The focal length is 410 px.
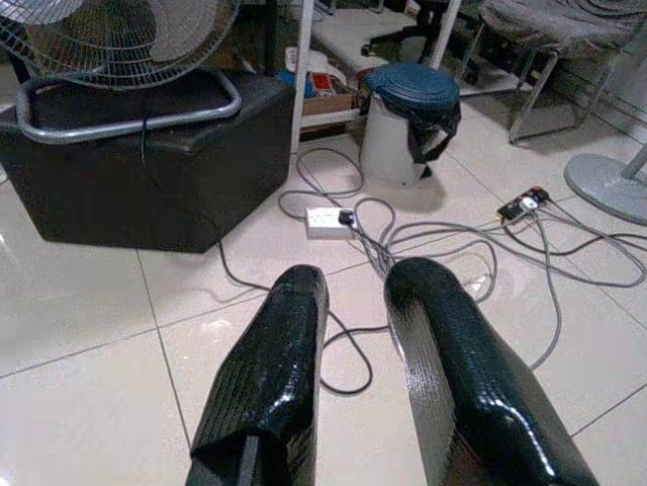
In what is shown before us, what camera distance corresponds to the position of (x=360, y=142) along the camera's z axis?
1.469m

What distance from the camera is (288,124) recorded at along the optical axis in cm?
111.7

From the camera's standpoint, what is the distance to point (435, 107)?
110.4cm

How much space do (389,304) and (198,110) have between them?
0.860 m

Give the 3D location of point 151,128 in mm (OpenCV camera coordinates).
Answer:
(-342, -233, 808)

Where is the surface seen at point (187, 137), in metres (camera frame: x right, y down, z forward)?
(-0.277, -0.220, 0.828)

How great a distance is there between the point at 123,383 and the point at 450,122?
1.029 m

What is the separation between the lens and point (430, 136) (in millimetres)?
1154

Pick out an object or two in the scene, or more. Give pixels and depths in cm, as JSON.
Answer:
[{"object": "tiled floor", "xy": [92, 406], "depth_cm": 77.4}]

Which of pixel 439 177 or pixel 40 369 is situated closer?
pixel 40 369

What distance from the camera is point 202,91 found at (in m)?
0.922

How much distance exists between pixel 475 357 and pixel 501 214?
1.342 m

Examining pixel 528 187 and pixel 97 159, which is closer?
pixel 97 159

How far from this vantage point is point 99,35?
72.5 cm

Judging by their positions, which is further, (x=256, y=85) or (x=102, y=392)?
(x=256, y=85)

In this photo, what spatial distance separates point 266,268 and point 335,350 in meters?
0.274

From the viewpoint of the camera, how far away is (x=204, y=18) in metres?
0.759

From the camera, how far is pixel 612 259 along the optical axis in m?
1.231
